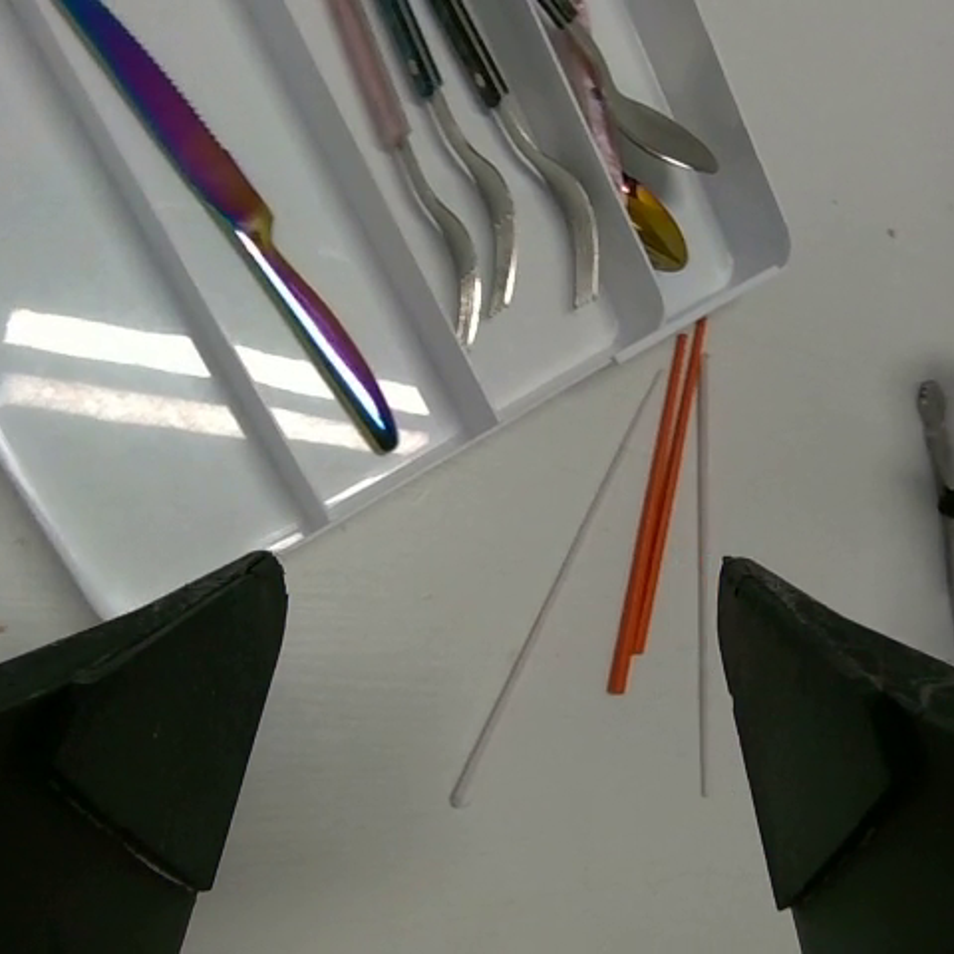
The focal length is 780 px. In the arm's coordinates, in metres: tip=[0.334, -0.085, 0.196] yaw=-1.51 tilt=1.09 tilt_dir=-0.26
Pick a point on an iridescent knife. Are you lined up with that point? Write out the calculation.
Iridescent knife: at (245, 219)
Going straight down, the gripper lands at: (274, 570)
Offset right in the picture ≈ -0.020 m
Offset up in the picture ≈ 0.134 m
Picture right, in the arm's axes = (cos(yaw), sin(yaw)) = (cos(-1.51), sin(-1.51)) = (0.061, -0.998)
Picture up, in the arm's axes = (-sin(yaw), cos(yaw)) = (0.998, 0.061)
Move = offset right × picture right + offset up × picture up = -0.020 × (0.061, -0.998) + 0.134 × (0.998, 0.061) = (0.133, 0.028) m
Target = tip + move = (0.334, -0.085) + (0.133, 0.028) = (0.467, -0.057) m
Distance to move = √(0.133² + 0.028²) = 0.136 m
Lined up (within 0.02 m)? 0.136 ≥ 0.02, so no
